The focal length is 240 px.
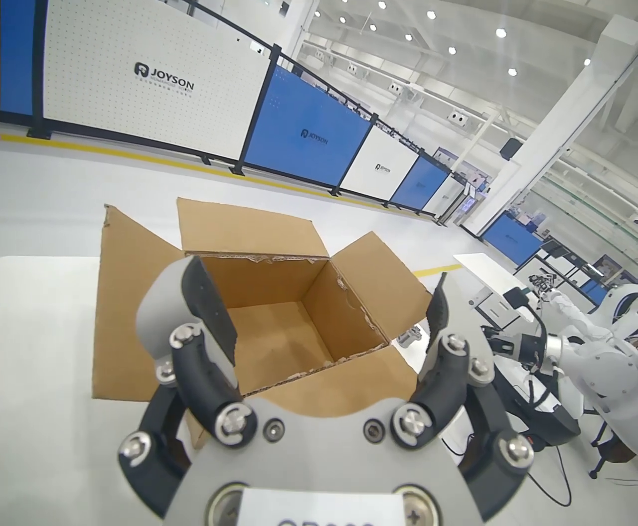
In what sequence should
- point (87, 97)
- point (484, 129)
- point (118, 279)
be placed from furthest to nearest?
point (484, 129), point (87, 97), point (118, 279)

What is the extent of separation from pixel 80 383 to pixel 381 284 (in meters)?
0.512

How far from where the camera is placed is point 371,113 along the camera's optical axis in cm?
286.7

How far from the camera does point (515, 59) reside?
14.814 ft

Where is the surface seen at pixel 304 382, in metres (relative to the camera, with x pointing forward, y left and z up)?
(0.298, 0.024, -0.150)

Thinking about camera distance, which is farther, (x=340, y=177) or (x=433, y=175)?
(x=433, y=175)

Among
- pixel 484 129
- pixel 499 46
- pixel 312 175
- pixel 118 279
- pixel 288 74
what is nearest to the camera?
pixel 118 279

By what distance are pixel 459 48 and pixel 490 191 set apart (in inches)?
131.91

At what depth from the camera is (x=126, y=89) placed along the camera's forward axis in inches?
61.58

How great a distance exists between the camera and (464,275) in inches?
146.70

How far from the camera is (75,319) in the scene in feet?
1.169

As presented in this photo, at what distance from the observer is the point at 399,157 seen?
3684 millimetres

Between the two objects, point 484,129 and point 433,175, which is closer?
point 433,175

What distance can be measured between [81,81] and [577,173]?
8.186 metres

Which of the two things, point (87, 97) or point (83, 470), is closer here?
point (83, 470)

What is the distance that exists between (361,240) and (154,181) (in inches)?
72.46

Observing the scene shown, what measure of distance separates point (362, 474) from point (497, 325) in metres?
3.468

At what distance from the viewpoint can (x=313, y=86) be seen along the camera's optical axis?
2280 millimetres

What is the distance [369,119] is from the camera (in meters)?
2.925

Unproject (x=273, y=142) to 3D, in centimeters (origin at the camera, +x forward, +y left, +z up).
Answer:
(246.3, 53.3, 127.3)

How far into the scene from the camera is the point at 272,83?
6.776 ft

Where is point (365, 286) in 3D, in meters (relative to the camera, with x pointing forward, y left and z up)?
(0.507, -0.088, -0.048)

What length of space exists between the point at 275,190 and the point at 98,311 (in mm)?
2630
